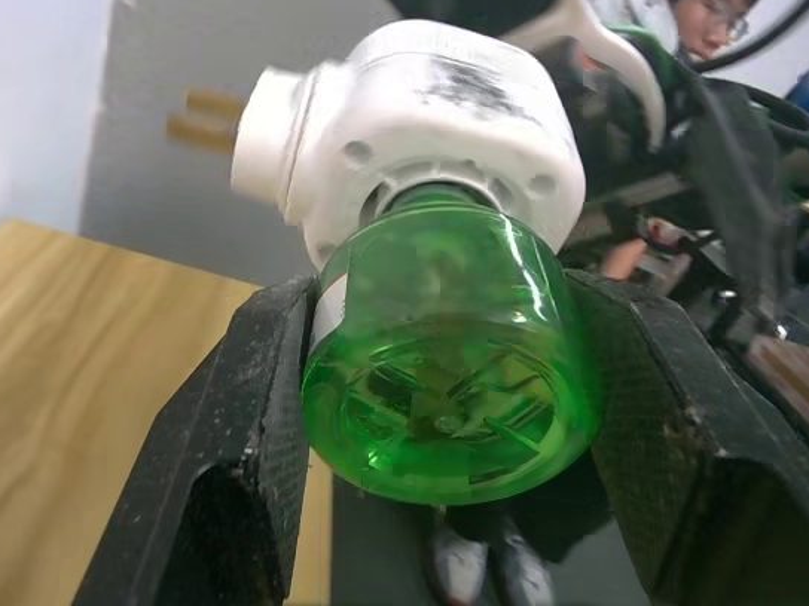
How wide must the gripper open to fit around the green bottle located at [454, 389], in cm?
about 4.0 cm
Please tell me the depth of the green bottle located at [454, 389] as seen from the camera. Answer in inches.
about 3.2 in
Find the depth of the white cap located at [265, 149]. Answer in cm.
about 11.6 cm
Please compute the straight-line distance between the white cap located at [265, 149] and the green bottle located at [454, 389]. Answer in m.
about 0.062 m
